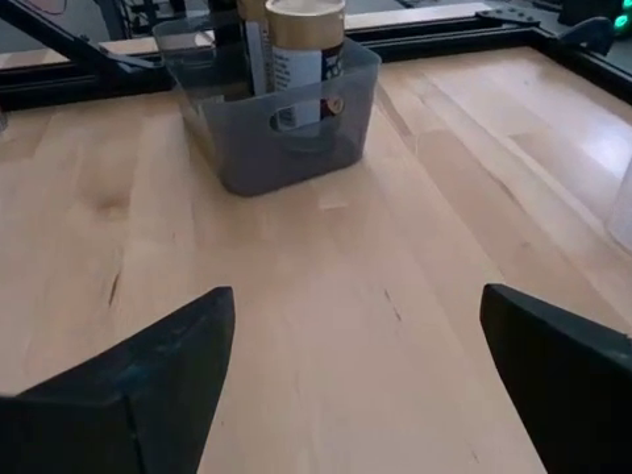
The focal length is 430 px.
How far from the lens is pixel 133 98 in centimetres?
47.5

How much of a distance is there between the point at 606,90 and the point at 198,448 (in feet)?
1.710

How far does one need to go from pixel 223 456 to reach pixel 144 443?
5.86 inches

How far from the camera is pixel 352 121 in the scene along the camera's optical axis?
335 mm

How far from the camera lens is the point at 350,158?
0.357 meters

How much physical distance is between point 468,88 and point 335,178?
216mm

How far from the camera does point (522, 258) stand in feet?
0.910

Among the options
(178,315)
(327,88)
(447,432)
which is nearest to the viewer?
(178,315)

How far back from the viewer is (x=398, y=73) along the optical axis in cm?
49.6

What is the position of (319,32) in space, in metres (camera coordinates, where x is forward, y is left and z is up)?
(0.306, -0.002, 0.146)

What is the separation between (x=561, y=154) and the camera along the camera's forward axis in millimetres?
362

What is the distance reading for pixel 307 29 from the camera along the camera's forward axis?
30.6 centimetres

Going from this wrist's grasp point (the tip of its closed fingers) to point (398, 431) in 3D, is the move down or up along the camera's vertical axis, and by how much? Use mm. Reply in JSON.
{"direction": "down", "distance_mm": 72}

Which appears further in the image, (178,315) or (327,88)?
(327,88)

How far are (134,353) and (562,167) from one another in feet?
1.207

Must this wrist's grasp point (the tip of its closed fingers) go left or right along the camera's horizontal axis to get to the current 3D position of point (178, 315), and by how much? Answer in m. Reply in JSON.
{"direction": "left", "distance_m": 0.039}

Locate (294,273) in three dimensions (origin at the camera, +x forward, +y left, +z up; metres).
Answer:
(0.276, 0.014, -0.023)

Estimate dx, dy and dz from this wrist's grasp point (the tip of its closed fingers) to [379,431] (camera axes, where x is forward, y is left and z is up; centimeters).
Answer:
(9.2, -1.9, -7.2)

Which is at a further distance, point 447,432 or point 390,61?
point 390,61

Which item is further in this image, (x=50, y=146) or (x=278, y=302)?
(x=50, y=146)

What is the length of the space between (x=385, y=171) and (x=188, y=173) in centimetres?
16.3

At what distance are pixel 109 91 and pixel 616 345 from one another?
519mm

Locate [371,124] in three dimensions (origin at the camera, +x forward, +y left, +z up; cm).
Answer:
(41.0, -5.3, 10.7)

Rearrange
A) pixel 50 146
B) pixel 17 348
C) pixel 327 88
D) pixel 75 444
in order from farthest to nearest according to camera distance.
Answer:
pixel 50 146 → pixel 327 88 → pixel 17 348 → pixel 75 444

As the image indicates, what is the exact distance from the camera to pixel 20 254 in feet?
0.973

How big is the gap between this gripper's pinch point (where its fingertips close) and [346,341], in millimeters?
134

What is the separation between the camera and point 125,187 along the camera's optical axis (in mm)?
350
